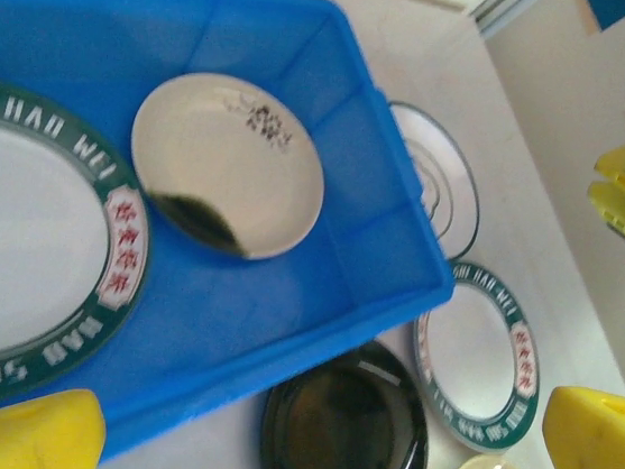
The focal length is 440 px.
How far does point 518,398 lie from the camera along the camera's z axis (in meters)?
0.440

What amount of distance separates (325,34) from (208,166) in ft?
0.450

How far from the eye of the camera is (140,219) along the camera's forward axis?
0.900 ft

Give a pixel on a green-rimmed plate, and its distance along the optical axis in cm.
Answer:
(478, 356), 43.5 cm

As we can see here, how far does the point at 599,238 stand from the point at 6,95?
72.3 centimetres

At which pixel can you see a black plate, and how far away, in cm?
(342,440), 32.1 cm

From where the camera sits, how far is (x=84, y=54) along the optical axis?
0.921ft

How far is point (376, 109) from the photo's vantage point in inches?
12.85

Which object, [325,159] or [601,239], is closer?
[325,159]

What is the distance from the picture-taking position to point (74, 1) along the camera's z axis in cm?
24.4

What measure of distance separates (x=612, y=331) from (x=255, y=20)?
65.9 centimetres

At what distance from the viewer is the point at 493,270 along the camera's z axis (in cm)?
50.5

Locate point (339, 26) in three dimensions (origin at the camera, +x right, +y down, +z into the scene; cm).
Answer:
(2.0, -15.7, 33.5)

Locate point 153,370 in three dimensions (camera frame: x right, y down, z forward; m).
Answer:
(-0.098, 0.084, 0.269)

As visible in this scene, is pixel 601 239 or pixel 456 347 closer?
pixel 456 347

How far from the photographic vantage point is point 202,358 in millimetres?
288

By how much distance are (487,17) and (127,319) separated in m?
0.719

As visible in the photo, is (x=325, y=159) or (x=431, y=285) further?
(x=325, y=159)

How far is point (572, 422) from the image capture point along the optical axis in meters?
0.083
